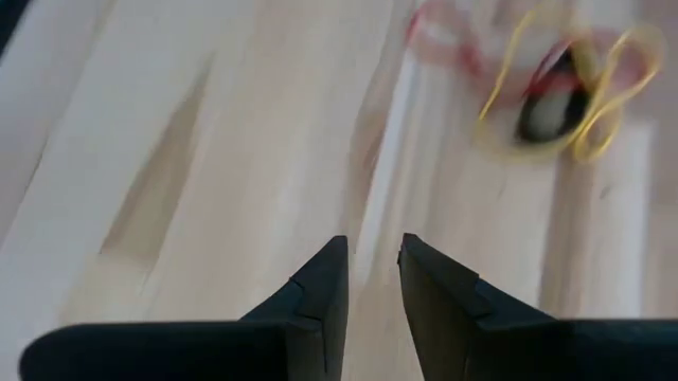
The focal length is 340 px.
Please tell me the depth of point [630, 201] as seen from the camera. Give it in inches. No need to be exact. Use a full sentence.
Point [630, 201] has a depth from the camera of 7 inches.

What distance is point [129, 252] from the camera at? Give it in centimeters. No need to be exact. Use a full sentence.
The camera sees point [129, 252] at a depth of 17 centimeters.

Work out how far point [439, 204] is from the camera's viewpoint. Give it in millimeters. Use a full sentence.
Point [439, 204] appears at a camera distance of 170 millimeters.

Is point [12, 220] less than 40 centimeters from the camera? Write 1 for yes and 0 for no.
1

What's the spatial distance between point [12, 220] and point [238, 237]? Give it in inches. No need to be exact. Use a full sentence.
The direct distance between point [12, 220] and point [238, 237] works out to 5 inches.

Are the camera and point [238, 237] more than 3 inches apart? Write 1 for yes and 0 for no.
1

